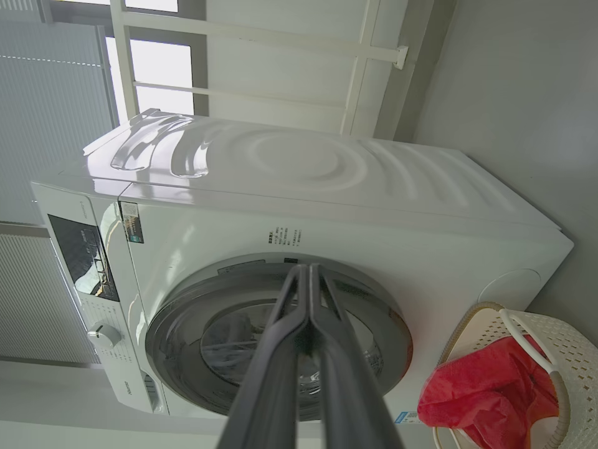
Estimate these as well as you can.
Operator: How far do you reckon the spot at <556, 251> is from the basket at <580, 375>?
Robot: around 0.185 meters
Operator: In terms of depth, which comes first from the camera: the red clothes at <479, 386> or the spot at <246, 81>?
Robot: the red clothes at <479, 386>
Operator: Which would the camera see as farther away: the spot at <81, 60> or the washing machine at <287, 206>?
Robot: the spot at <81, 60>
